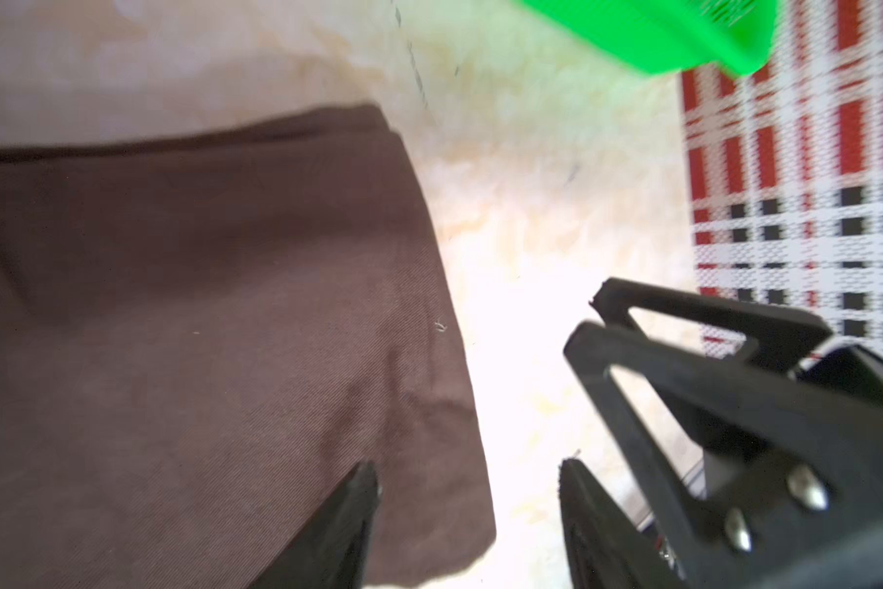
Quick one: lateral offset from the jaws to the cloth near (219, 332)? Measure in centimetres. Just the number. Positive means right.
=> -11.3
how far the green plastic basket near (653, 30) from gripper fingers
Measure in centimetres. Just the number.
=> 35.6
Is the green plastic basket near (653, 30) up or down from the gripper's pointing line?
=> up
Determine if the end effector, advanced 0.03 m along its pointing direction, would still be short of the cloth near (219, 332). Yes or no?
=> Yes
